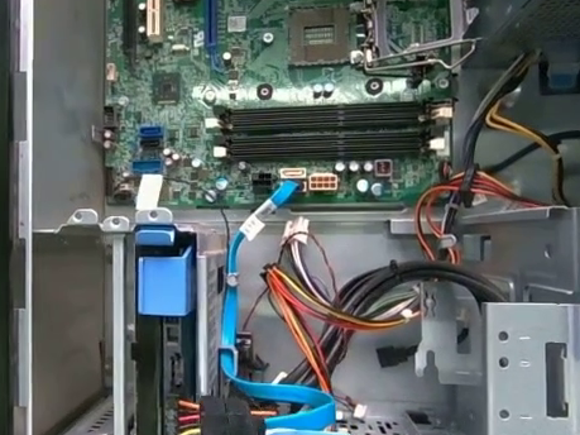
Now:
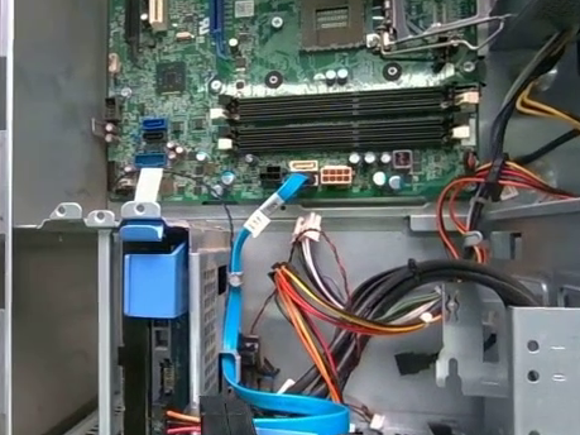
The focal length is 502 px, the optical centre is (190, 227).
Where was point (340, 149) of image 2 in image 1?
[326, 158]
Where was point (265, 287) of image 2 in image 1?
[257, 287]
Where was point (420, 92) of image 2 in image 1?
[399, 106]
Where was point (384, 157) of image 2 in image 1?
[367, 166]
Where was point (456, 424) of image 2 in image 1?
[432, 411]
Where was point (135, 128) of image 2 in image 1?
[132, 135]
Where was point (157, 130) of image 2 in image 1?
[153, 138]
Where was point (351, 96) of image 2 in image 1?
[337, 109]
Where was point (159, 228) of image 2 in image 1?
[171, 233]
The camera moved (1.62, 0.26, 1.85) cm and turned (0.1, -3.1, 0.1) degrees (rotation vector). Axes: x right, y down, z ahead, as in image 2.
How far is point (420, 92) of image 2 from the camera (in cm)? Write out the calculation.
Same point in image 1: (399, 106)
Lens distortion: small
Corrected for the turn = (399, 106) rotated by (-0.1, 3.1, -0.1) degrees = (431, 104)
Parallax in y = 104 − 92 = 12 px
Pixels from centre = 104 − 227 = -123 px
Depth = (focal length × move down − pixels from centre × move ahead) ÷ parallax = (502 × 0.26 − (-123) × 1.85) ÷ 12 = (130.52 − (-227.55)) ÷ 12 = 358.07 ÷ 12 = 29.8 cm
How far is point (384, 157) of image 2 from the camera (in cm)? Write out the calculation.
Same point in image 1: (367, 166)
Lens distortion: small
Corrected for the turn = (367, 166) rotated by (-0.1, 3.1, -0.1) degrees = (398, 165)
Parallax in x = 398 − 384 = 14 px
Pixels from centre = 398 − 190 = 208 px
Depth = (focal length × move right − pixels from centre × move ahead) ÷ parallax = (502 × 1.62 − 208 × 1.85) ÷ 14 = (813.24 − 384.8) ÷ 14 = 428.44 ÷ 14 = 30.6 cm
